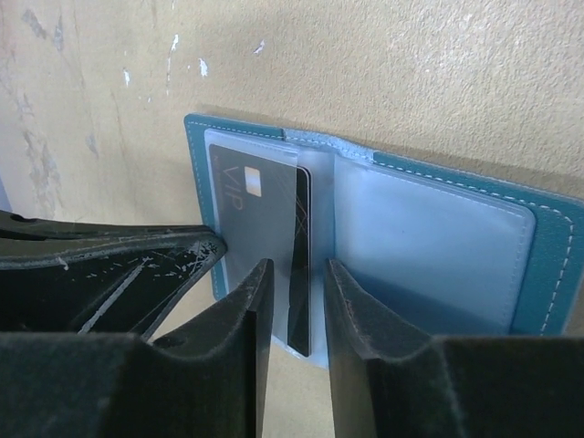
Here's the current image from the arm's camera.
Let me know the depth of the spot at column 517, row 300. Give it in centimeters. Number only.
10.1
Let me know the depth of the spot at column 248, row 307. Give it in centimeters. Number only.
9.4
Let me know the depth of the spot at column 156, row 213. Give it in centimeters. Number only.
24.8
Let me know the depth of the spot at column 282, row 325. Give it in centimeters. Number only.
17.0
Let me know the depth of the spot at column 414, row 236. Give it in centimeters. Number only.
11.7
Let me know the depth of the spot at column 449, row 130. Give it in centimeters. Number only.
10.9
